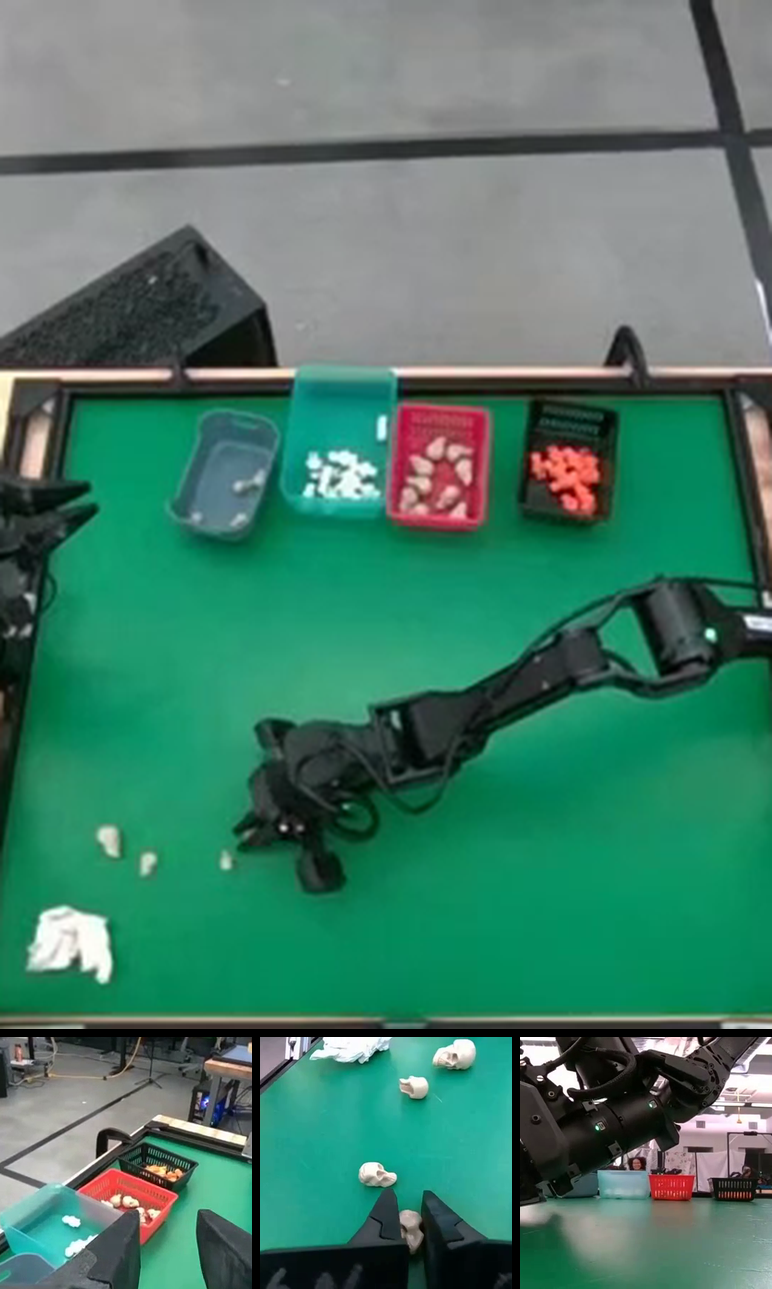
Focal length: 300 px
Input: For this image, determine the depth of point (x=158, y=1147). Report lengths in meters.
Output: The depth at point (x=158, y=1147) is 0.72 meters.
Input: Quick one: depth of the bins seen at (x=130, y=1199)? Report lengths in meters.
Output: Seen from the camera, the bins seen at (x=130, y=1199) lie at a depth of 0.59 meters.
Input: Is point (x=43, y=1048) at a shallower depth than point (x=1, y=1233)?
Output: No.
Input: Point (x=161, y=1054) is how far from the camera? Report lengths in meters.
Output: The z-distance from the camera to point (x=161, y=1054) is 5.19 meters.
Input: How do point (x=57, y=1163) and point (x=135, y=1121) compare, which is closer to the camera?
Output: Between point (x=57, y=1163) and point (x=135, y=1121), the one closer to the camera is point (x=57, y=1163).
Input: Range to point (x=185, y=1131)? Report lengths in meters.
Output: Measured from the camera, point (x=185, y=1131) is 0.93 meters away.
